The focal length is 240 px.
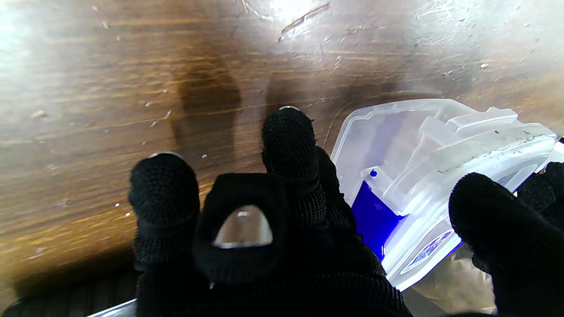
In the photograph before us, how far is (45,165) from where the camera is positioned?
90 mm

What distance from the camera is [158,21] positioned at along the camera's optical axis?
79 millimetres

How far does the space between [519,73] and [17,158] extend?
357 mm

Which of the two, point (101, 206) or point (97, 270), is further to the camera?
point (97, 270)

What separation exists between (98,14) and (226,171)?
84 mm

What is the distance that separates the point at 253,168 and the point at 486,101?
0.238 meters

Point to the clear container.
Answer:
(440, 150)

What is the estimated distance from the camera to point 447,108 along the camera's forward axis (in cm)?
19.3

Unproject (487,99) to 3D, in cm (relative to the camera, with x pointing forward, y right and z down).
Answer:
(23.0, 19.2, -5.4)

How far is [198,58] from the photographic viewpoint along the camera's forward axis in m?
0.092

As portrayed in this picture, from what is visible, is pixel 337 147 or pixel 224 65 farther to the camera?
pixel 337 147

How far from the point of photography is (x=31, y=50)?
69mm

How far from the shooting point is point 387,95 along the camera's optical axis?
0.157 meters

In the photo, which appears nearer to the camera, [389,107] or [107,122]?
[107,122]

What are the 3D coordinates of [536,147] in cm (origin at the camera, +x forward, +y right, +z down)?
(14.0, 14.8, -0.5)

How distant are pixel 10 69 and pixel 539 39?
13.41 inches

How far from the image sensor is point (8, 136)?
0.259 feet

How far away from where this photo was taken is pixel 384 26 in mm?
122
